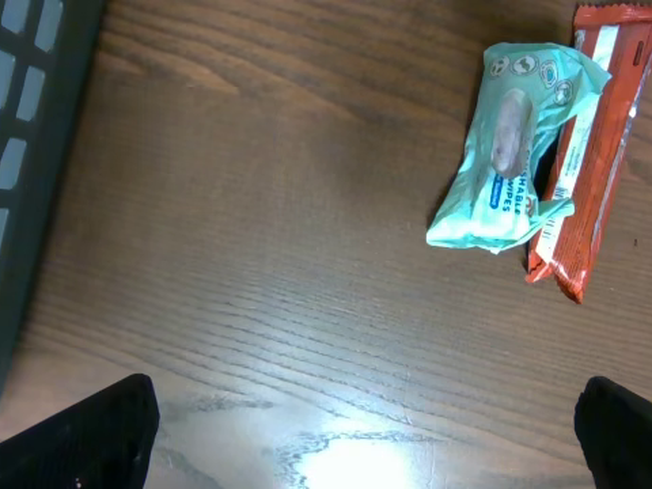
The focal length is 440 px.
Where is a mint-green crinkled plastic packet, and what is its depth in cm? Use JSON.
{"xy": [542, 83], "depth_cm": 22.0}
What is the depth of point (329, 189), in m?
0.267
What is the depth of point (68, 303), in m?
0.272
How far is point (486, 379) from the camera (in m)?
0.272
